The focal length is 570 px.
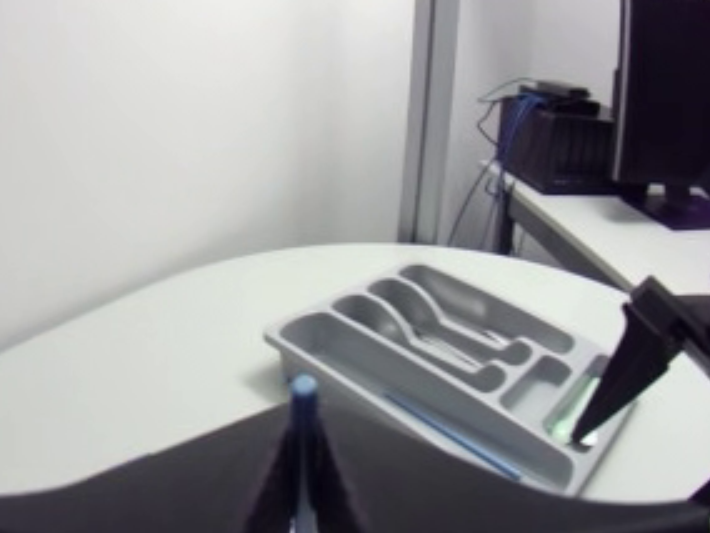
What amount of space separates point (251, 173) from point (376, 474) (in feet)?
2.994

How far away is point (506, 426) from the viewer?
0.521 meters

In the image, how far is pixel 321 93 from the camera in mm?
1030

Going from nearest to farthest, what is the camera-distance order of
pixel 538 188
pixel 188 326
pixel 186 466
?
pixel 186 466
pixel 188 326
pixel 538 188

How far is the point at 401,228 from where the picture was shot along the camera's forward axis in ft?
3.378

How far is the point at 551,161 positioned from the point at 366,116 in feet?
1.500

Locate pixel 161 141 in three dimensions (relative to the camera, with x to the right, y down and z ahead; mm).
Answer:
(-277, -182, 769)

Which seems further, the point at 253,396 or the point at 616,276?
the point at 616,276

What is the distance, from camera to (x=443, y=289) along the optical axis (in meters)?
0.771

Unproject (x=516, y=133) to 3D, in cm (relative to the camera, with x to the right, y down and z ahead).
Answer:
(40.3, -32.6, 134.0)

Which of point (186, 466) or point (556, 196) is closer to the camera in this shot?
point (186, 466)

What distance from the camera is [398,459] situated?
7.1 centimetres

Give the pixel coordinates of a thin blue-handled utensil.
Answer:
(306, 419)

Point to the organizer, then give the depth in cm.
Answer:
[378, 351], 61.3 cm

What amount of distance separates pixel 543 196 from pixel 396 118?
15.57 inches

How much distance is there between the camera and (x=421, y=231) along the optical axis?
1012 millimetres

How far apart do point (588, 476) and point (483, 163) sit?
51.14 inches

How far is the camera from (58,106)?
615 mm

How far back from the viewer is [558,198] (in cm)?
129.1
